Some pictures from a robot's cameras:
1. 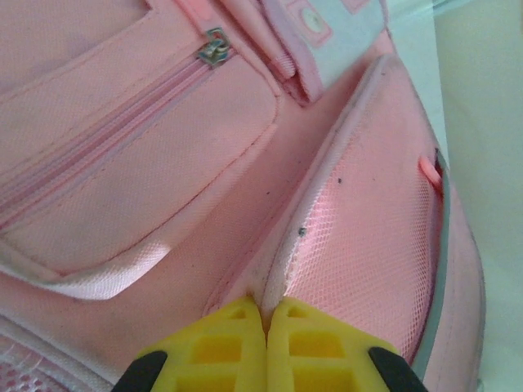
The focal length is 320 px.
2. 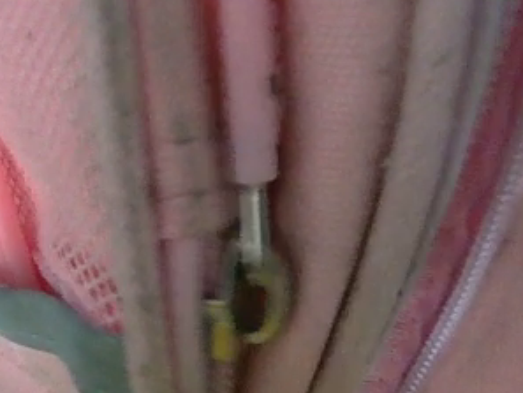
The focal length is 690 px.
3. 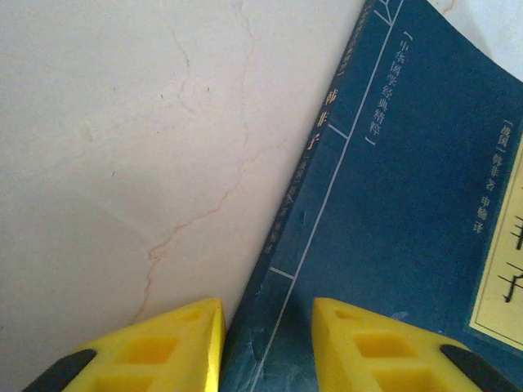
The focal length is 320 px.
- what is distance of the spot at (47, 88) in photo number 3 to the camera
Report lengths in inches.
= 3.0
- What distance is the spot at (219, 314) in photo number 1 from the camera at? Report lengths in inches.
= 3.1
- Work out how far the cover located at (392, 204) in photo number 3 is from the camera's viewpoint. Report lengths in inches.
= 4.4
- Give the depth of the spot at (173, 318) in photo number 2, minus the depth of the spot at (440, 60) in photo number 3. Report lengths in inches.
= -2.3
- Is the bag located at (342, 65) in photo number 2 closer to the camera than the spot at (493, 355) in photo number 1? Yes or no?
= Yes.
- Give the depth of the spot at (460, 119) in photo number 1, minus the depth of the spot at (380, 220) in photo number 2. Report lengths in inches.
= 20.6
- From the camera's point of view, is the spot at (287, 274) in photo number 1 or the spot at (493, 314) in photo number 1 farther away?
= spot at (493, 314) in photo number 1
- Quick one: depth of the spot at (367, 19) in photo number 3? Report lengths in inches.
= 4.6
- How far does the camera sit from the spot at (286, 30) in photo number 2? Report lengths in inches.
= 2.6
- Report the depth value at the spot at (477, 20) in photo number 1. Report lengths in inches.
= 22.5
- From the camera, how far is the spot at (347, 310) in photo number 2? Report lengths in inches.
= 2.8
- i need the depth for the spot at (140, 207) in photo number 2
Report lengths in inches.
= 2.6
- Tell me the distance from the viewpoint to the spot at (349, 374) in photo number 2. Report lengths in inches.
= 2.9
